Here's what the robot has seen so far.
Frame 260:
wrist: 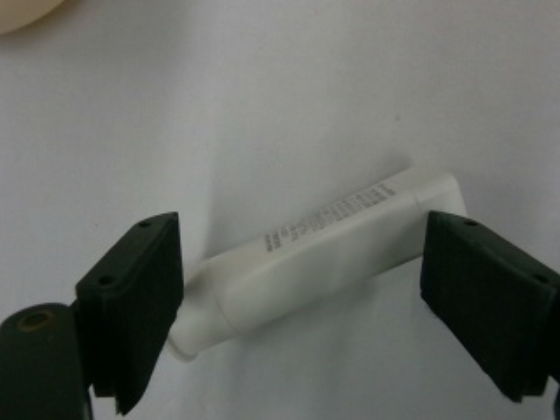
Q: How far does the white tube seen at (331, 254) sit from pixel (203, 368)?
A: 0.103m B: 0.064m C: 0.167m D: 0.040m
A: B
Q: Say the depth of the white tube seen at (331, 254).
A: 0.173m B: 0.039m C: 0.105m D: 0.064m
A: C
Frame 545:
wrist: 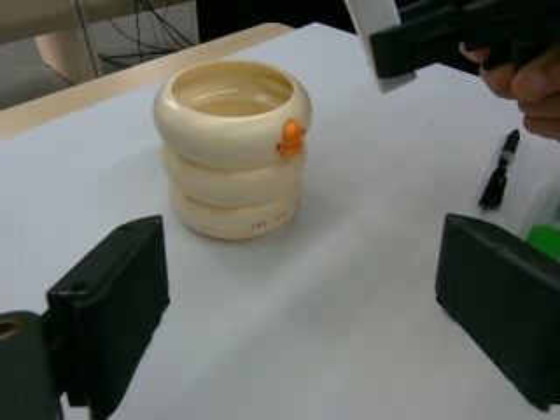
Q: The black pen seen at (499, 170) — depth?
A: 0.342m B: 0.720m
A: A
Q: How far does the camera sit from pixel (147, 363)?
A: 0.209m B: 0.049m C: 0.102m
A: A
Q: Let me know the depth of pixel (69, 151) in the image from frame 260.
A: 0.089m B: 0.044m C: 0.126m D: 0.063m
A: C
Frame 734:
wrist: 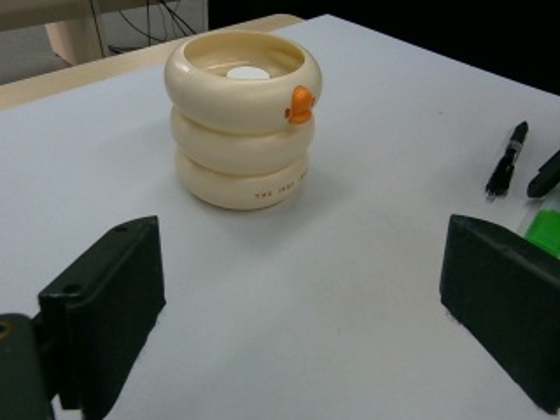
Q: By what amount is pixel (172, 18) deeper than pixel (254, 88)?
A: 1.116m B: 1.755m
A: B
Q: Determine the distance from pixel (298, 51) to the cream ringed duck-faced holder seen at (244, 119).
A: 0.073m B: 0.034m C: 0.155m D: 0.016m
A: A
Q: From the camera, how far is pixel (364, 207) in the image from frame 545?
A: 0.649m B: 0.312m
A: B
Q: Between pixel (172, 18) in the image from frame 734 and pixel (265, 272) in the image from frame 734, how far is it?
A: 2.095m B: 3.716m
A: A
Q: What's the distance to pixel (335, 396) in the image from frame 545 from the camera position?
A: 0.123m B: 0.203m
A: B
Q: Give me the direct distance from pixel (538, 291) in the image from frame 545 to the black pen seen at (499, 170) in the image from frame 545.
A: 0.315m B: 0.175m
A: A
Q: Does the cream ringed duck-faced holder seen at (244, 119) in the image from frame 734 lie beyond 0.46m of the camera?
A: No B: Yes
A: A
